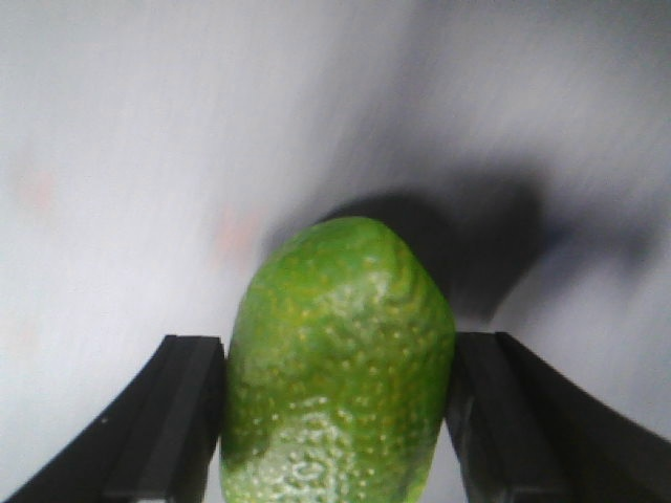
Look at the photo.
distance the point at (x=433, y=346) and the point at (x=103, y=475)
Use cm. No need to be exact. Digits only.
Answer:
6
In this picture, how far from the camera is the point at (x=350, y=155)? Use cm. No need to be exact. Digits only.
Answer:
12
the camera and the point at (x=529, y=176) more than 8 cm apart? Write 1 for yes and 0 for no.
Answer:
1
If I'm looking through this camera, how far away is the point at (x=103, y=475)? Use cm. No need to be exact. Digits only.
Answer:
8
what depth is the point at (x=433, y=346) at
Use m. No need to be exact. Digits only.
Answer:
0.11
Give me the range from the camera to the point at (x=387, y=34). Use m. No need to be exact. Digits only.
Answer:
0.11
